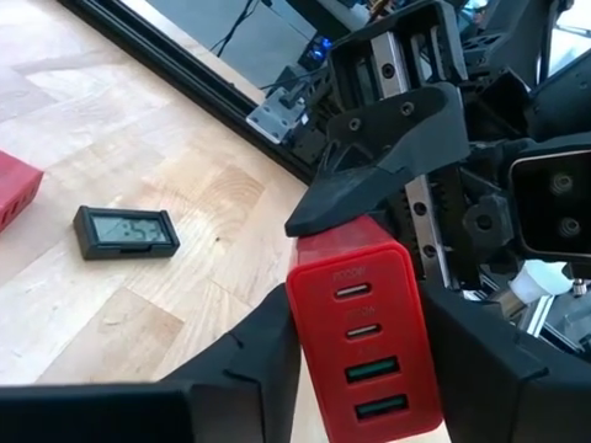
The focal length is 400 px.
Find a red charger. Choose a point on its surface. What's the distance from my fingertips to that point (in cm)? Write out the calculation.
Where the fingertips would meet: pixel (357, 295), depth: about 11.0 cm
Red charger: pixel (351, 281), depth: about 8.7 cm
Forward = object depth - fingertip depth = 8.7 - 11.0 = -2.3 cm
Right of the fingertips: about -0.3 cm
Down from the fingertips: about -0.7 cm
Straight-line distance = sqrt(forward^2 + right^2 + down^2) = sqrt((-2.3)^2 + (-0.3)^2 + (-0.7)^2) = 2.4 cm
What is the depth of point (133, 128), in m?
0.376
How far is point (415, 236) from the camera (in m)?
0.183
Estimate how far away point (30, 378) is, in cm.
19.2
